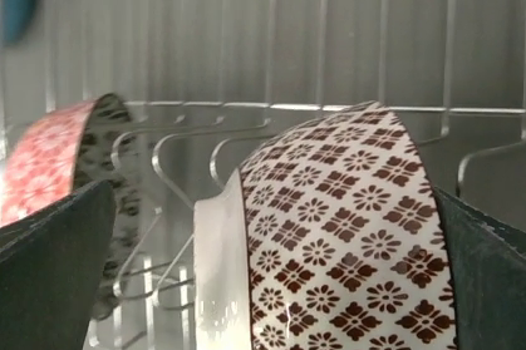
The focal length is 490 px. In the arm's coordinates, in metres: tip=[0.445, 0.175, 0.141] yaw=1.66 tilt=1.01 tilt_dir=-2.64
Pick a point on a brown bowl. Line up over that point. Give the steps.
Brown bowl: at (349, 284)
Going straight down, the gripper lands at: (389, 167)
Gap right in the picture ≈ 0.037 m (measured in the arm's xy plane; from this camera angle, the point appears left of the landing spot)
Gap up in the picture ≈ -0.017 m
Picture right, in the arm's axes = (cos(yaw), sin(yaw)) = (cos(1.66), sin(1.66)) = (-0.089, 0.996)
Picture up, in the arm's axes = (-sin(yaw), cos(yaw)) = (-0.996, -0.089)
Move = gap right × picture right + gap up × picture up = 0.037 × (-0.089, 0.996) + (-0.017) × (-0.996, -0.089) = (0.014, 0.038) m
Target = tip + move = (0.445, 0.175) + (0.014, 0.038) = (0.459, 0.213) m
Distance to move = √(0.014² + 0.038²) = 0.040 m
Lined up before moving (within 0.02 m)? 0.040 ≥ 0.02, so no
